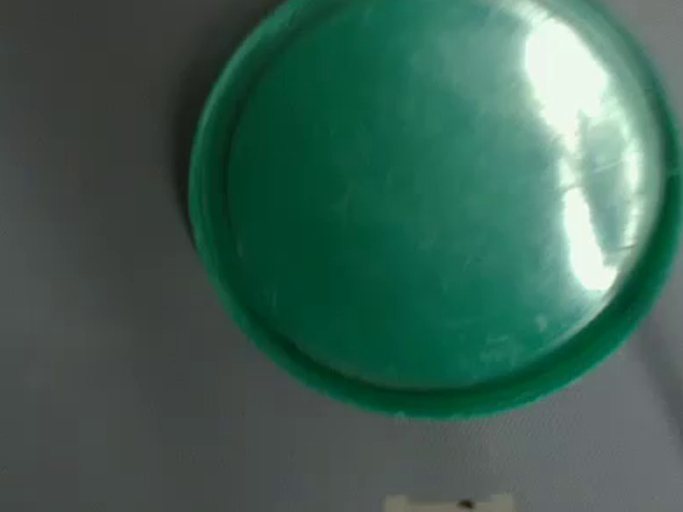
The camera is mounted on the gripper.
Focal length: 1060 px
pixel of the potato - potato not visible
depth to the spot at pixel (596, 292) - 7.7 inches
